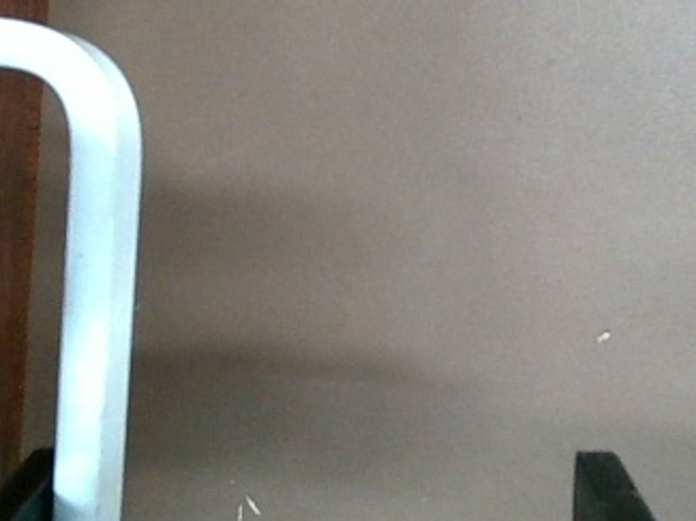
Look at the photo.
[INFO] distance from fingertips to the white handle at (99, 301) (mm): 65
